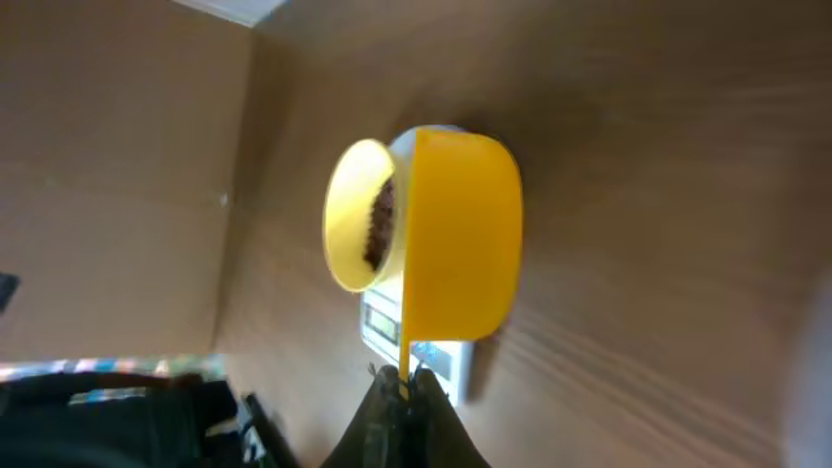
Operator: Ignoring left-right and up-down, how far ahead of the fingers along the gripper's axis is the scoop at (458, 234)?
A) 15 cm
B) 2 cm
C) 4 cm
D) 8 cm
Robot: B
Operator: Is the scoop at (458, 234) on the gripper's right or left side?
A) right
B) left
Robot: A
Operator: The scoop at (458, 234) relative to the end effector axis, up/down, as seen from the wrist camera?
A) down: 3 cm
B) up: 3 cm
Robot: B
